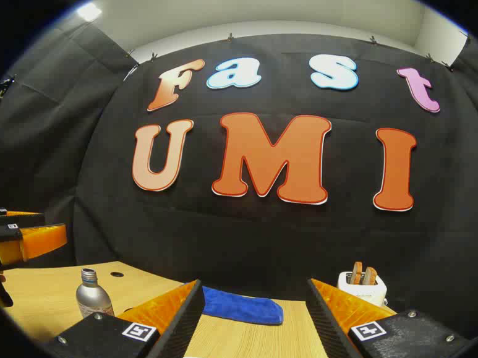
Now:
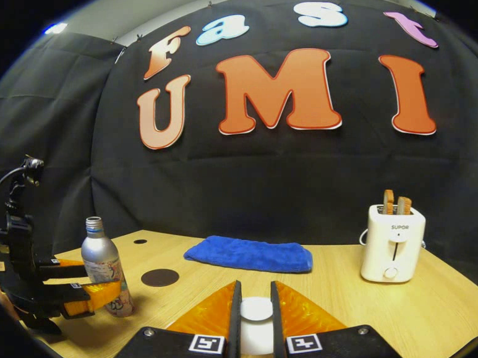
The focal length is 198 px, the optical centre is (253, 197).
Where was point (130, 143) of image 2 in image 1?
[120, 175]
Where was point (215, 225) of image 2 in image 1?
[194, 272]
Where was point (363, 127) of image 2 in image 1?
[346, 201]
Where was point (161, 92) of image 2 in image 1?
[161, 131]
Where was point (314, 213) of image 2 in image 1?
[288, 275]
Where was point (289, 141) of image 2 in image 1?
[276, 210]
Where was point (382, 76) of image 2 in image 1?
[374, 150]
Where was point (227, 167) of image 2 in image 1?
[214, 224]
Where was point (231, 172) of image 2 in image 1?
[217, 229]
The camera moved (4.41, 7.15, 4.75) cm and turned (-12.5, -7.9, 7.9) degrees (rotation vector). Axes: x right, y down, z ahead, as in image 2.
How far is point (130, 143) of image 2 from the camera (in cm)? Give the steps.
In image 1: (120, 175)
Lens distortion: too large to triangulate
Estimated depth: about 72.2 cm
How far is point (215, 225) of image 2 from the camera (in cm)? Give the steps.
In image 1: (194, 272)
Lens distortion: too large to triangulate
Estimated depth: about 64.4 cm
